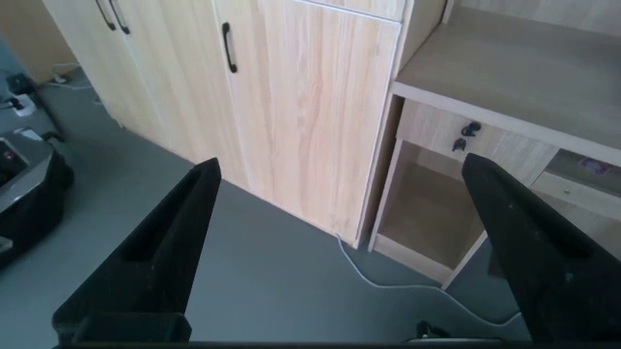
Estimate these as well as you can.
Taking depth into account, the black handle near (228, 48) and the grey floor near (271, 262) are 689 millimetres apart.
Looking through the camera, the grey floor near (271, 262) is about 1099 millimetres away.
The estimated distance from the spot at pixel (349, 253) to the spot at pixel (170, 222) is 1070 millimetres.
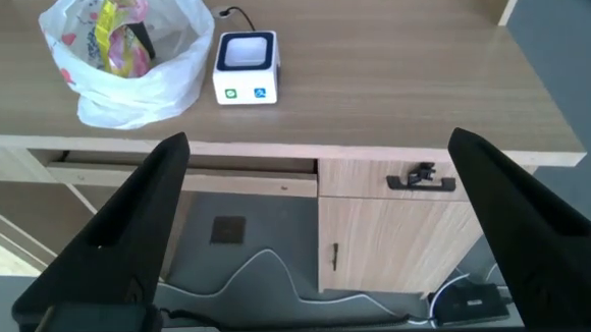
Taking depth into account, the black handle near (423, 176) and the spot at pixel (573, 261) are 461 millimetres apart.
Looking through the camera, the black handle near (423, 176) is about 510 millimetres away.
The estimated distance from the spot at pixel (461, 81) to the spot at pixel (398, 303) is 725 millimetres.
